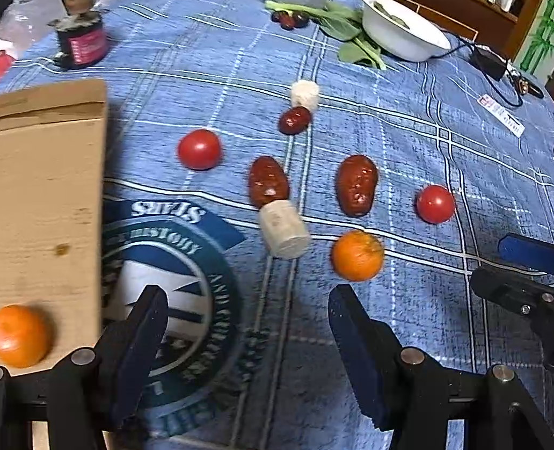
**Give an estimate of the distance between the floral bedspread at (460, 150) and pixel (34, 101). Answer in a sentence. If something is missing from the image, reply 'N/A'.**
N/A

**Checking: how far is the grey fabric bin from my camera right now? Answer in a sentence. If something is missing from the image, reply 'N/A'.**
N/A

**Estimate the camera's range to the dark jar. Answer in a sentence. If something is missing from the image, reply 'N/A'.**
It's about 0.269 m away.

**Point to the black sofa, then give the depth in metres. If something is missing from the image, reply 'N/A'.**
N/A

